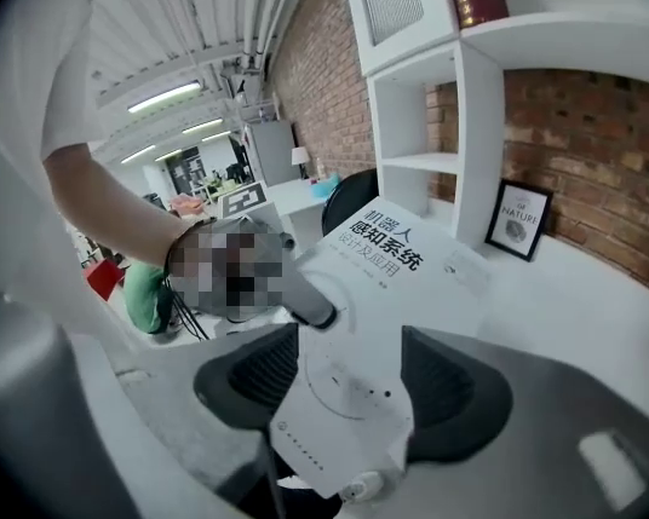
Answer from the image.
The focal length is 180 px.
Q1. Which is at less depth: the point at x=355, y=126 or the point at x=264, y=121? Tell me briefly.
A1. Looks like the point at x=355, y=126.

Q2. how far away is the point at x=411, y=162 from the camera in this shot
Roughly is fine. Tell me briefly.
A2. I'd say 38 cm.

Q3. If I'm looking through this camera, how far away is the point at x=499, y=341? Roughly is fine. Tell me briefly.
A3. Approximately 23 cm.

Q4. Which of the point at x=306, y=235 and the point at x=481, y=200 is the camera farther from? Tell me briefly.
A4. The point at x=306, y=235 is the more distant one.

